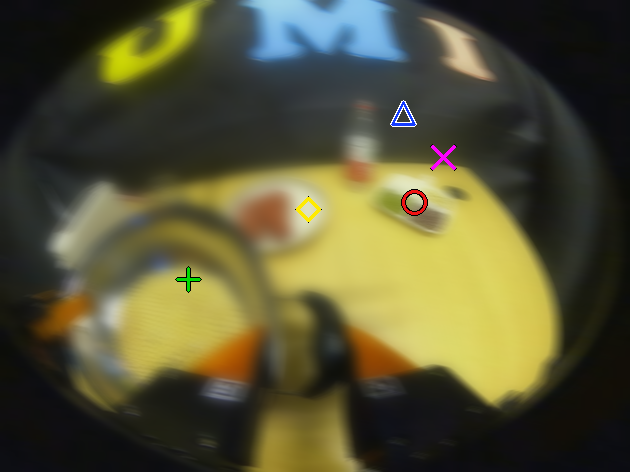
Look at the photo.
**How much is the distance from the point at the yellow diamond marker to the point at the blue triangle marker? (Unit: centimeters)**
37 centimetres

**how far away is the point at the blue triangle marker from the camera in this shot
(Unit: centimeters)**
40 centimetres

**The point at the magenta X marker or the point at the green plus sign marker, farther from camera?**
the point at the magenta X marker

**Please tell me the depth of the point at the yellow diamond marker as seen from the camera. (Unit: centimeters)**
41 centimetres

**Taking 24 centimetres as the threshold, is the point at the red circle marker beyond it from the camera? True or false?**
true

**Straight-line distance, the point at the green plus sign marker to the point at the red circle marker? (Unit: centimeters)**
41 centimetres

